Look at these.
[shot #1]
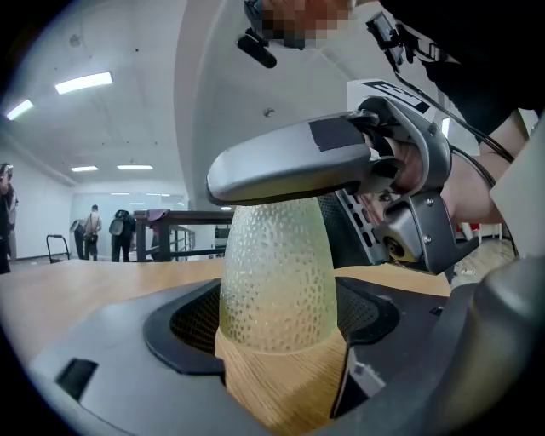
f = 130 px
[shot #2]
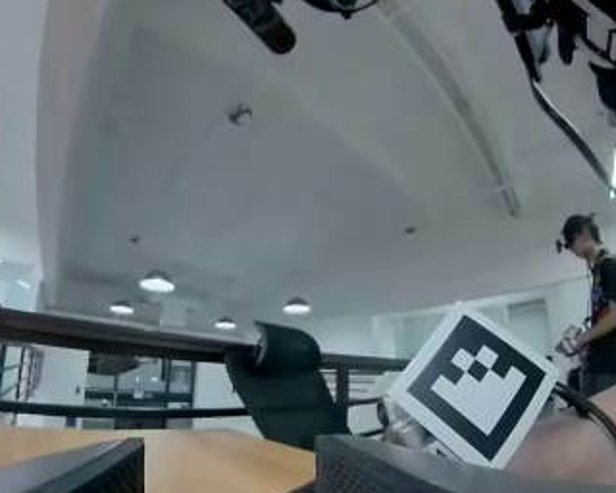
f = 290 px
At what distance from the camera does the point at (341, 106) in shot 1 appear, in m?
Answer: 2.02 metres.
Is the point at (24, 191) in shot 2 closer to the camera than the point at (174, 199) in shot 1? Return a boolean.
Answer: True
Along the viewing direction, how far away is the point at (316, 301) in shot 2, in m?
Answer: 6.53 metres.
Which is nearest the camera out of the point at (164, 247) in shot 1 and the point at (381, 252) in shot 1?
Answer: The point at (381, 252) in shot 1.
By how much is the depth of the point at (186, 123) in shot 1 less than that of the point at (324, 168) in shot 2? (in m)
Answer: 2.36 metres.
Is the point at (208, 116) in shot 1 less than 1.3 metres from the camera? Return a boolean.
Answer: False
